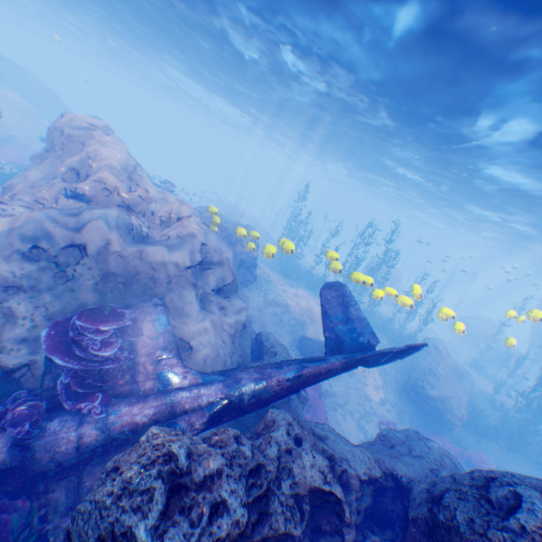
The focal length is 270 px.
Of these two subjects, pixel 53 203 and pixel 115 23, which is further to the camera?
pixel 115 23

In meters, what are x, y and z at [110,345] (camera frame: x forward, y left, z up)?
(5.59, 3.31, -1.55)

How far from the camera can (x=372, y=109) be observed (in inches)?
624

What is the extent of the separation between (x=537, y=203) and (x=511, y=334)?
6990cm

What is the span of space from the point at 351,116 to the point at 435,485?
776 inches

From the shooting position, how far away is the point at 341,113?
18.4 meters

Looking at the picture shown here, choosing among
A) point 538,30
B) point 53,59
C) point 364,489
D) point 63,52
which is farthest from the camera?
point 53,59

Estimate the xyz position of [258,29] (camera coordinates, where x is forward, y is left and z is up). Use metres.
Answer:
(13.21, 0.60, 11.79)

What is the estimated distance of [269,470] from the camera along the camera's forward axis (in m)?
4.09

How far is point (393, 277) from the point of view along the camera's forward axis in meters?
32.6

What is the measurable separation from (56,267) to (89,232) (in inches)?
46.5

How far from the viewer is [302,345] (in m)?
14.8

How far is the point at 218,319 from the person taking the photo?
27.4 feet

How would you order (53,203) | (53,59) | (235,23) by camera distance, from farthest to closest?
(53,59) > (235,23) > (53,203)

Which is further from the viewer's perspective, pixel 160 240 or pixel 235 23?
pixel 235 23

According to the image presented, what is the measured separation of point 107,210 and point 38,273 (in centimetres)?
232

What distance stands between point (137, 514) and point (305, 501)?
7.87 ft

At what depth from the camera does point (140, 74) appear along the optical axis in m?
38.5

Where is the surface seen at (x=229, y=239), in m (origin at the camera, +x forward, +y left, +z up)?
(16.39, 2.48, 1.92)

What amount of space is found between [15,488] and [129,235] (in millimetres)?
5799

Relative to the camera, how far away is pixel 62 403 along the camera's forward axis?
5.44 metres

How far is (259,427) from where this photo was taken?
17.1 feet

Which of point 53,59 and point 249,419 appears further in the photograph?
point 53,59
